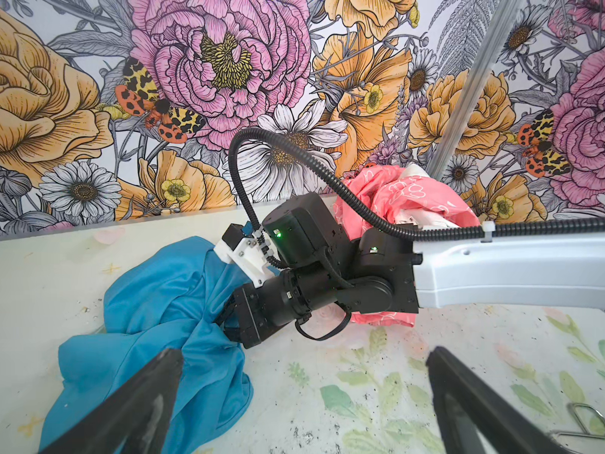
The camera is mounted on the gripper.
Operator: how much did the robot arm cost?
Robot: i can't tell its price from a photo.
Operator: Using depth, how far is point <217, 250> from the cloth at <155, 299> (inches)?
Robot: 4.6
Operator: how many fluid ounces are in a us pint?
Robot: there are 16 us fluid ounces in a us pint.
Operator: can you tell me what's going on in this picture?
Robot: a black and white robot arm is reaching its gripper to a bunched-up blue cloth on a pale floral surface, with a pinkish-red bundle behind it and a bold flower-patterned backdrop.
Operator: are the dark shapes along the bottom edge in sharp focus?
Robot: no, they look blurry compared with the rest of the scene.
